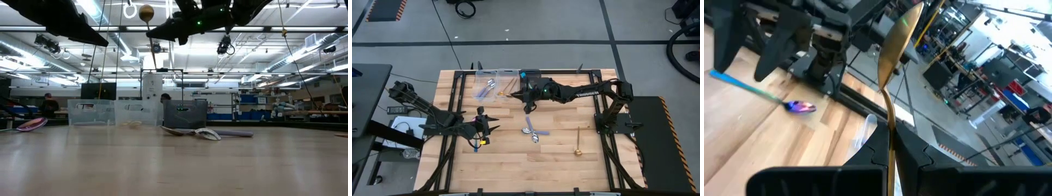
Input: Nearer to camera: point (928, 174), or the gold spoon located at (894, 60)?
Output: point (928, 174)
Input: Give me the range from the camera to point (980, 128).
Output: approx. 4.48 metres
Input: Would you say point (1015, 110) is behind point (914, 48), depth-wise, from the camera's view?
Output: yes
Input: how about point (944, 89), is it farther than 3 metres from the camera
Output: yes
